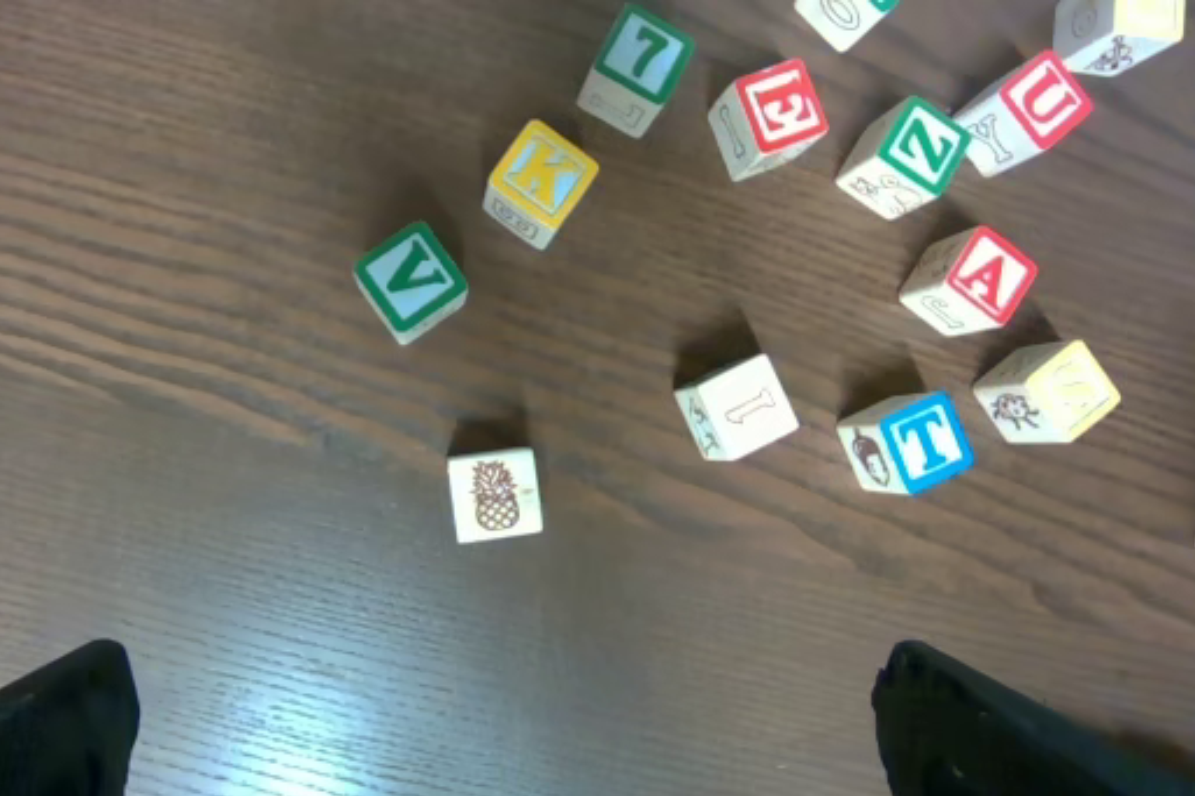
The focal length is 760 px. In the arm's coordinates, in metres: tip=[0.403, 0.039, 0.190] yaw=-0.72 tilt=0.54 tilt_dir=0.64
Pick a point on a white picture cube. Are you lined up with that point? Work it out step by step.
White picture cube: pixel (1112, 33)
Going straight down, the gripper lands at: (433, 541)
Gap right in the image ≈ 0.264 m
Gap up in the image ≈ 0.202 m
Image right, in the arm's axes = (cos(yaw), sin(yaw)) = (cos(-0.72), sin(-0.72)) = (0.752, -0.659)
Image up, in the arm's axes = (-sin(yaw), cos(yaw)) = (0.659, 0.752)
Move = gap right × image right + gap up × image up = 0.264 × (0.752, -0.659) + 0.202 × (0.659, 0.752) = (0.332, -0.022) m
Target = tip + move = (0.403, 0.039) + (0.332, -0.022) = (0.735, 0.017) m
Length of the move = √(0.332² + (-0.022)²) = 0.333 m
Lined up (within 0.02 m)? 0.333 ≥ 0.02, so no
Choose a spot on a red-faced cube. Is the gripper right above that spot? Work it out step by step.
Red-faced cube: pixel (769, 124)
Going straight down, the gripper lands at: (433, 541)
Gap right in the image ≈ 0.121 m
Gap up in the image ≈ 0.156 m
Image right, in the arm's axes = (cos(yaw), sin(yaw)) = (cos(-0.72), sin(-0.72)) = (0.752, -0.659)
Image up, in the arm's axes = (-sin(yaw), cos(yaw)) = (0.659, 0.752)
Move = gap right × image right + gap up × image up = 0.121 × (0.752, -0.659) + 0.156 × (0.659, 0.752) = (0.194, 0.038) m
Target = tip + move = (0.403, 0.039) + (0.194, 0.038) = (0.597, 0.077) m
Length of the move = √(0.194² + 0.038²) = 0.198 m
Lined up (within 0.02 m)? 0.198 ≥ 0.02, so no
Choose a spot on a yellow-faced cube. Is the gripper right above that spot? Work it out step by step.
Yellow-faced cube: pixel (543, 175)
Going straight down, the gripper lands at: (433, 541)
Gap right in the image ≈ 0.036 m
Gap up in the image ≈ 0.132 m
Image right, in the arm's axes = (cos(yaw), sin(yaw)) = (cos(-0.72), sin(-0.72)) = (0.752, -0.659)
Image up, in the arm's axes = (-sin(yaw), cos(yaw)) = (0.659, 0.752)
Move = gap right × image right + gap up × image up = 0.036 × (0.752, -0.659) + 0.132 × (0.659, 0.752) = (0.114, 0.076) m
Target = tip + move = (0.403, 0.039) + (0.114, 0.076) = (0.517, 0.115) m
Length of the move = √(0.114² + 0.076²) = 0.137 m
Lined up (within 0.02 m)? 0.137 ≥ 0.02, so no
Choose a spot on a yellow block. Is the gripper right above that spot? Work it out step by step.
Yellow block: pixel (1070, 387)
Going straight down, the gripper lands at: (433, 541)
Gap right in the image ≈ 0.241 m
Gap up in the image ≈ 0.061 m
Image right, in the arm's axes = (cos(yaw), sin(yaw)) = (cos(-0.72), sin(-0.72)) = (0.752, -0.659)
Image up, in the arm's axes = (-sin(yaw), cos(yaw)) = (0.659, 0.752)
Move = gap right × image right + gap up × image up = 0.241 × (0.752, -0.659) + 0.061 × (0.659, 0.752) = (0.221, -0.113) m
Target = tip + move = (0.403, 0.039) + (0.221, -0.113) = (0.624, -0.074) m
Length of the move = √(0.221² + (-0.113)²) = 0.248 m
Lined up (within 0.02 m)? 0.248 ≥ 0.02, so no
